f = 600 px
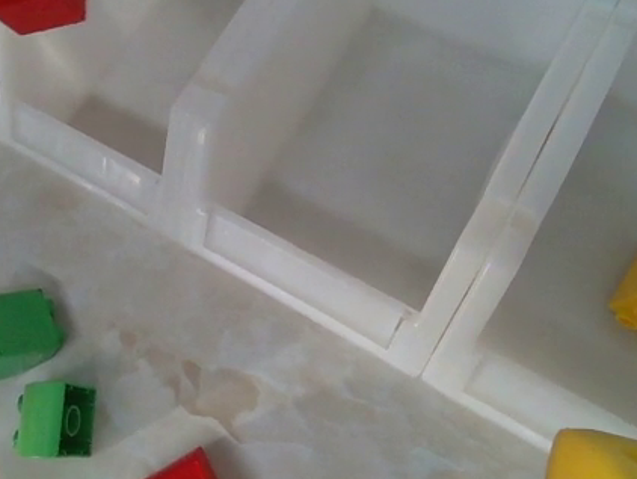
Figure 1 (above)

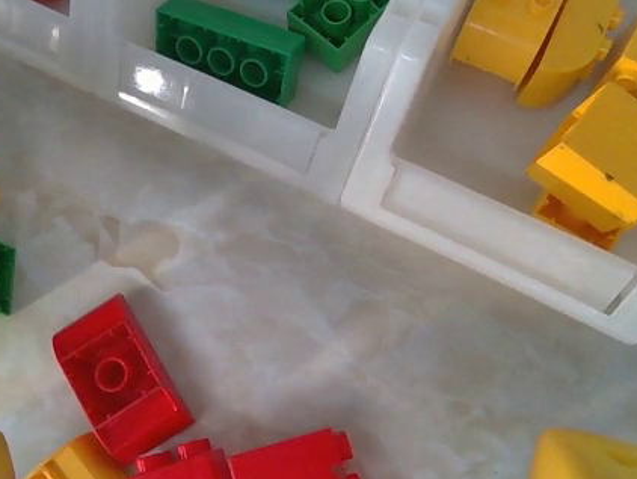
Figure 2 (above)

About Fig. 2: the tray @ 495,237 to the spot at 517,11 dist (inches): 4
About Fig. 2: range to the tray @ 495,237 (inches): 9
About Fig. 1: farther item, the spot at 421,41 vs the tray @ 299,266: spot at 421,41
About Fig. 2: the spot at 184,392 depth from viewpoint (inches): 10
